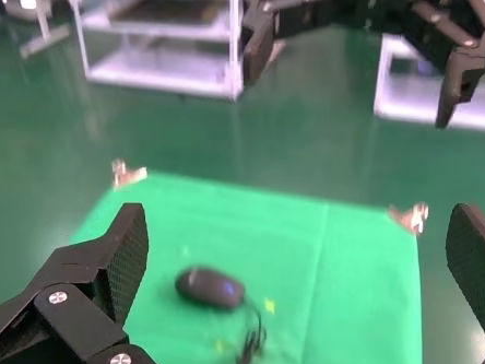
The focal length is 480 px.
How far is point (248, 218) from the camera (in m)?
0.789
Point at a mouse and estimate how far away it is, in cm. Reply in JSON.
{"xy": [206, 286], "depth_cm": 63.9}
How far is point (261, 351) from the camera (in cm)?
60.5
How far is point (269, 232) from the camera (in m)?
0.767
